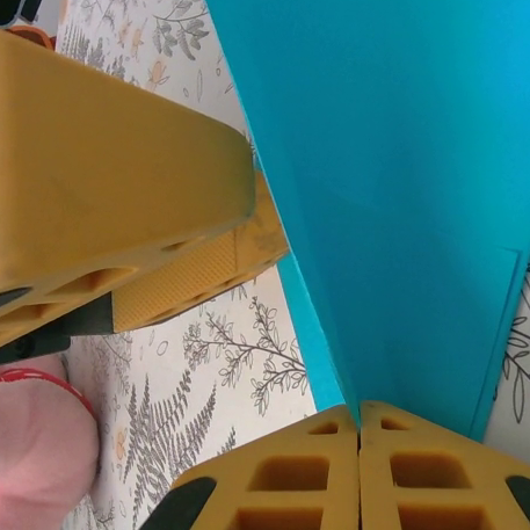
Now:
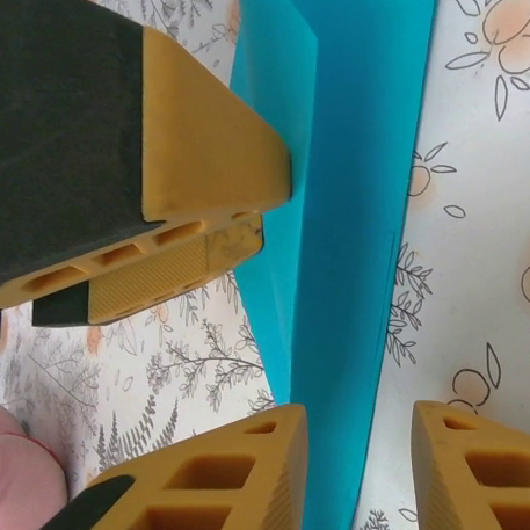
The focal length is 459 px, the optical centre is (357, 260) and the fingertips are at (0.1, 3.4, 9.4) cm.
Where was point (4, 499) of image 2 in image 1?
[32, 448]
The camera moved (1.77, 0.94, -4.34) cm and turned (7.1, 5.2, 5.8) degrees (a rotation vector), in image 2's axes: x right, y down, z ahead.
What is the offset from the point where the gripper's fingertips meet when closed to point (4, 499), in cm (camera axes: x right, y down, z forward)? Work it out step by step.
Match in image 1: (32, 448)
Lens distortion: small
With the camera's turn undone = (32, 448) rotated by (-7.1, -5.2, -5.8) degrees = (-34, 576)
Disparity in y = 576 - 499 = 77 px
Pixels from centre = 576 - 260 = 316 px
Depth = (focal length · move down - pixels from centre · move ahead) / disparity = (459 · 0.94 - 316 · (-4.34)) / 77 = (431.46 - (-1371.44)) / 77 = 1802.9 / 77 = 23.4 cm
Right of the camera ≈ -18.2 cm
Down from the camera ≈ 12.3 cm
From the fingertips = (right, down, depth) - fingertips = (-18.2, 12.3, 23.4) - (0.1, 3.4, 9.4) = (-18.3, 8.9, 14.0) cm
Between the fingers? no
